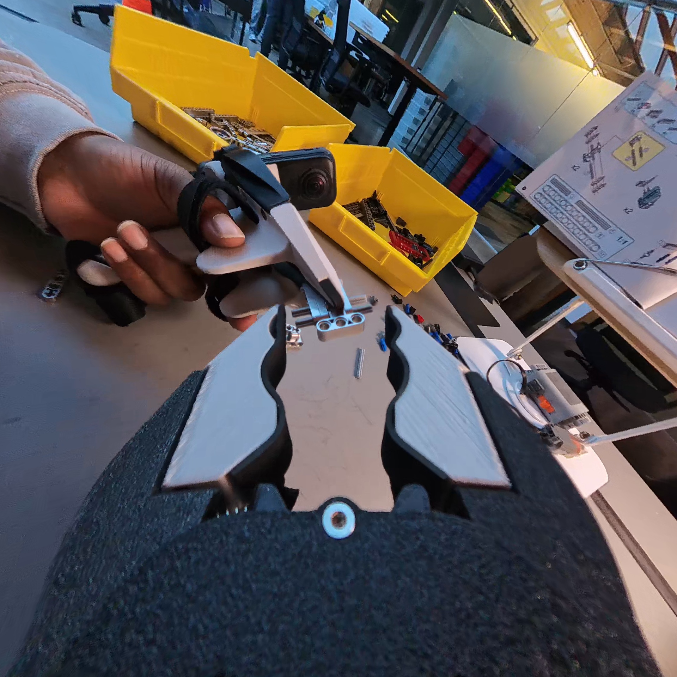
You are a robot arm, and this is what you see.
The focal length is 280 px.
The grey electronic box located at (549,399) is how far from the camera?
36.7 cm

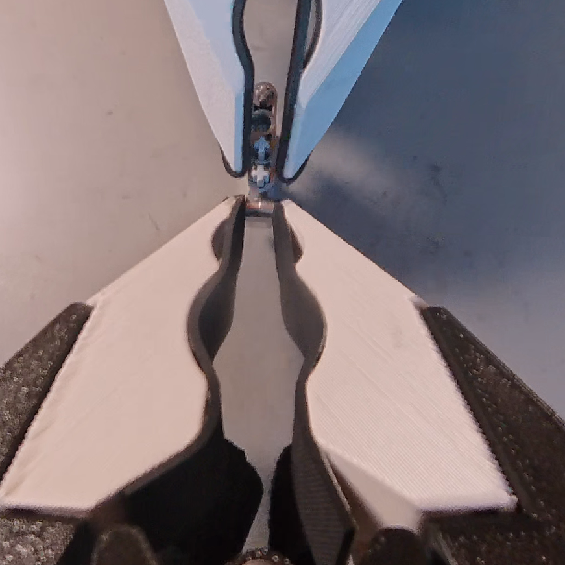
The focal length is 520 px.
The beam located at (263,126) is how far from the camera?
14.0 cm

